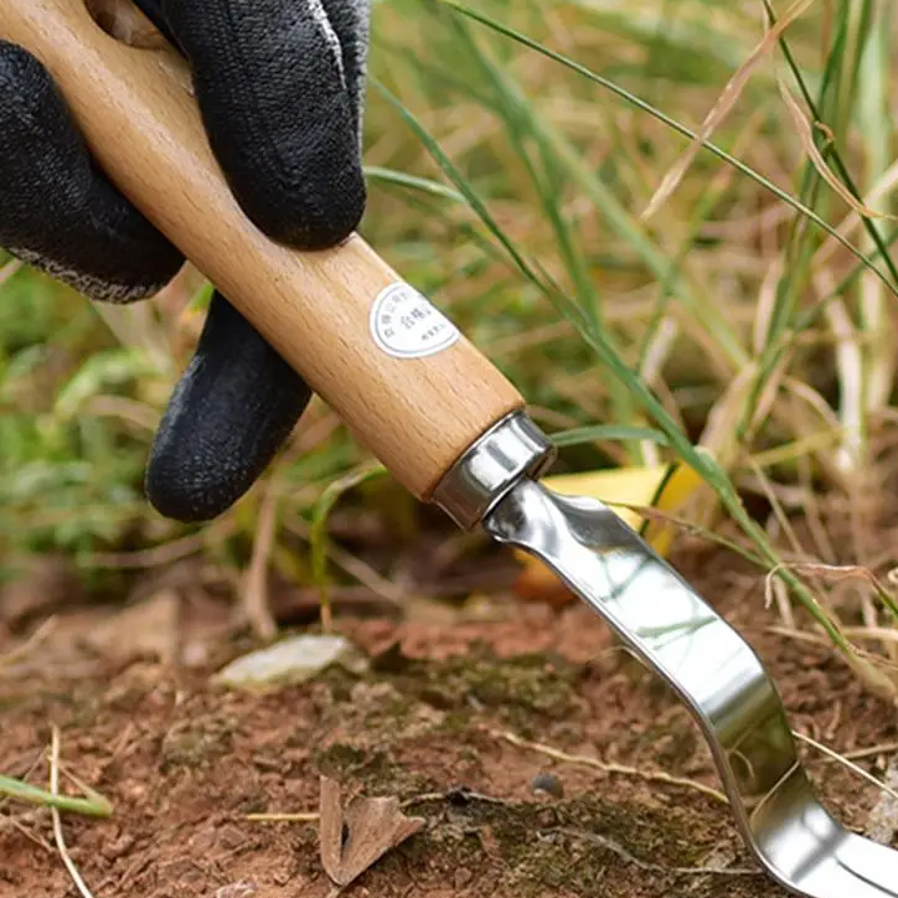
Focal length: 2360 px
Question: Which of these two is further from the camera: the stainless steel blade seen at (736, 720), the small stone seen at (290, 662)?
Answer: I'd go with the small stone.

Question: I'd like the real length of the small stone seen at (290, 662), please.
Answer: I'd put the small stone seen at (290, 662) at 3.5 cm.

